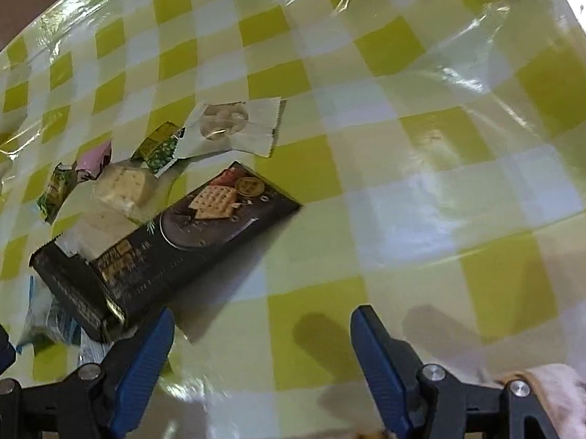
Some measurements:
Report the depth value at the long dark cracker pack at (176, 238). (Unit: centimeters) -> Depth: 18.2 centimeters.
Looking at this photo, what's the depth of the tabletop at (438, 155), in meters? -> The tabletop at (438, 155) sits about 0.190 meters away.
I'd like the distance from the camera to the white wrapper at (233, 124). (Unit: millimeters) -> It's roughly 246 millimeters from the lens.
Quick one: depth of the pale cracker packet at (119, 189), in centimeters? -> Around 25.0 centimeters.
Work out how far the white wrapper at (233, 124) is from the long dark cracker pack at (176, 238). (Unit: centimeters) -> ~11.4 centimeters
